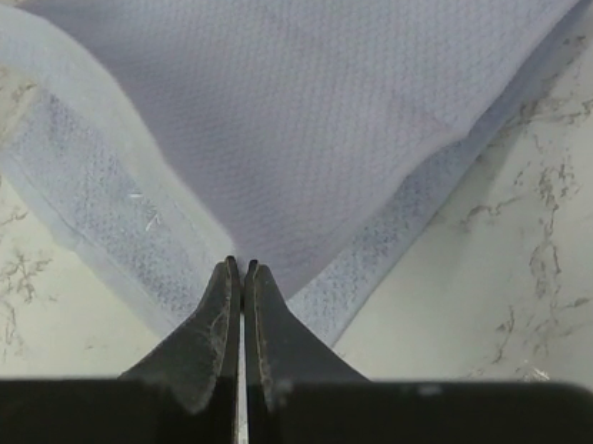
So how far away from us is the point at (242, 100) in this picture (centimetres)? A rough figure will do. 26 cm
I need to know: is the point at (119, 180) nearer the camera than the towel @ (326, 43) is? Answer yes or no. No
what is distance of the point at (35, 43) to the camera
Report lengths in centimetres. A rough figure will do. 22 cm
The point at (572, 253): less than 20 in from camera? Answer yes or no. Yes
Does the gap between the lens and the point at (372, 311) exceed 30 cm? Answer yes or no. No
